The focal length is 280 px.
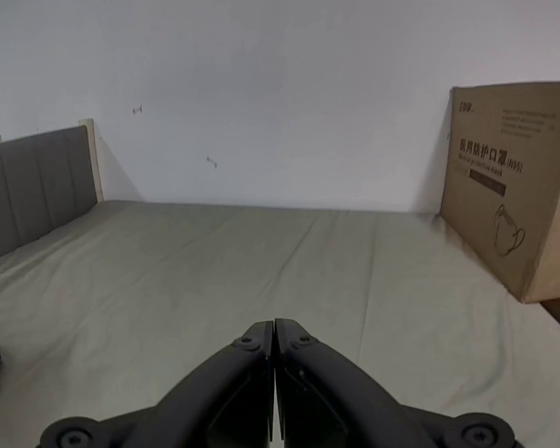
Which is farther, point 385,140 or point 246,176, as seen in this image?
point 246,176

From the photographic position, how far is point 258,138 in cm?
102.8

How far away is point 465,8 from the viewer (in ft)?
2.337

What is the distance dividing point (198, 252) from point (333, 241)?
386 mm

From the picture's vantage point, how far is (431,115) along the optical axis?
913 mm

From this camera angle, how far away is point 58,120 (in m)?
1.072

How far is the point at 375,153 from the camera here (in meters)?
0.998

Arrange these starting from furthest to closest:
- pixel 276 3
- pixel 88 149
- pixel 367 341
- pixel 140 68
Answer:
pixel 88 149 > pixel 140 68 > pixel 276 3 > pixel 367 341

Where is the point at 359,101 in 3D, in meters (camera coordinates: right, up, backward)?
(0.289, 0.436, -0.932)

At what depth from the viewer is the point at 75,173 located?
0.991 metres

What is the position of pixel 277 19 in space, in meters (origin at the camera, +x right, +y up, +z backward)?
(-0.010, 0.731, -0.843)

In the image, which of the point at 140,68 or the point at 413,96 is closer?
the point at 413,96

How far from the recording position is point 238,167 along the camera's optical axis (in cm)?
108.0

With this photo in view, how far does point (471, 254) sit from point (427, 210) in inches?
14.52

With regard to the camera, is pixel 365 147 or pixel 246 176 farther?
pixel 246 176

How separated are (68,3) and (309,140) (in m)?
1.379

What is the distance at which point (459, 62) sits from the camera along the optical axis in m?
0.811

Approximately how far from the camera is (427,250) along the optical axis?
2.495 ft

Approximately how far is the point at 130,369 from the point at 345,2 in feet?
3.930

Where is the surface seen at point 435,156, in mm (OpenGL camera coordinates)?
(602, 250, -973)

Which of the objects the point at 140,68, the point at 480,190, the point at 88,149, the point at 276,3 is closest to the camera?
the point at 480,190

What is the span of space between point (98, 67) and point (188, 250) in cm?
95.8

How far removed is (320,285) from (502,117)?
667 millimetres
